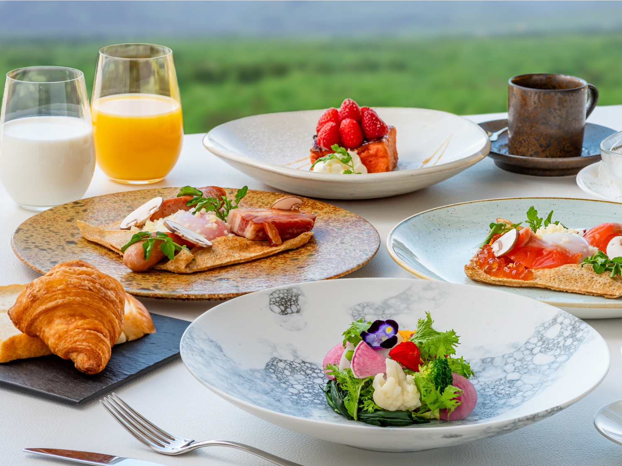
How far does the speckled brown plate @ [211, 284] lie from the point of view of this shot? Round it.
79 cm
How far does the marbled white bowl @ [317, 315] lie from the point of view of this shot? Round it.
70 cm
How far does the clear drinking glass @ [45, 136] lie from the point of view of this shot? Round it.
95 cm
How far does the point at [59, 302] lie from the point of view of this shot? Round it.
68 cm
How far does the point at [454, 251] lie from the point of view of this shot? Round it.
86 cm
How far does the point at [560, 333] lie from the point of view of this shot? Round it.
66 cm
